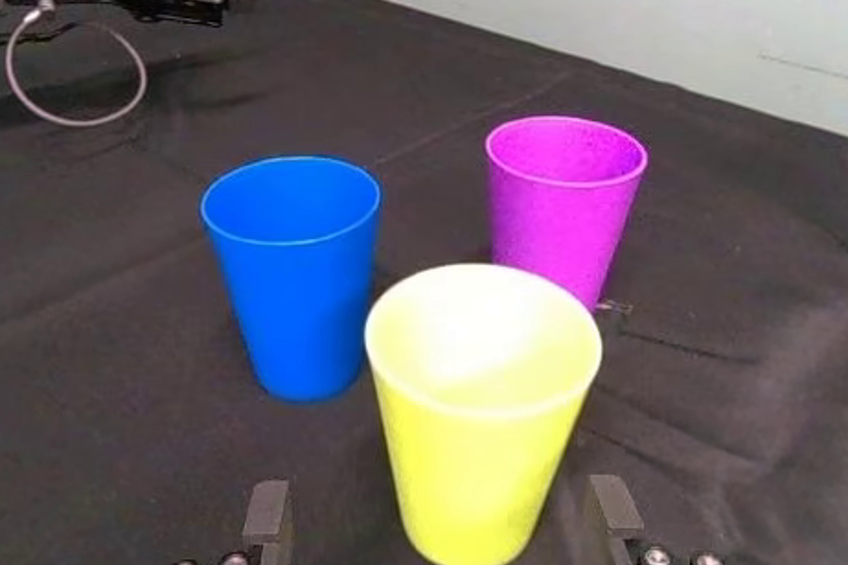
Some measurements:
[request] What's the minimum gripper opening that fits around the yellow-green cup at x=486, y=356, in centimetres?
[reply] 5.4 centimetres.
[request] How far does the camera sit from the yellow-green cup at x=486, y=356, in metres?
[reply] 0.234 metres.
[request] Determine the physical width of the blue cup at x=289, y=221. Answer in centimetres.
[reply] 5.2 centimetres.
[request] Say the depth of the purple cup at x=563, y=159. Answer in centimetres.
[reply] 32.9 centimetres.
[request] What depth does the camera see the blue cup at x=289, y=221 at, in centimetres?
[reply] 29.7 centimetres.
